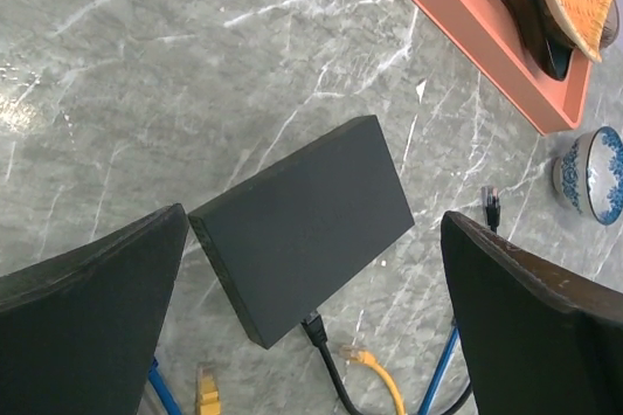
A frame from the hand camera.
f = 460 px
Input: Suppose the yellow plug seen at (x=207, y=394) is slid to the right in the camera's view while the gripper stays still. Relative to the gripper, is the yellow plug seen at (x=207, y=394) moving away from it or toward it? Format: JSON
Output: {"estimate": "toward it"}
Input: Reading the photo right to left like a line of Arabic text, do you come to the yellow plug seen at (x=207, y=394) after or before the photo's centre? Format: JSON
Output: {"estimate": "after"}
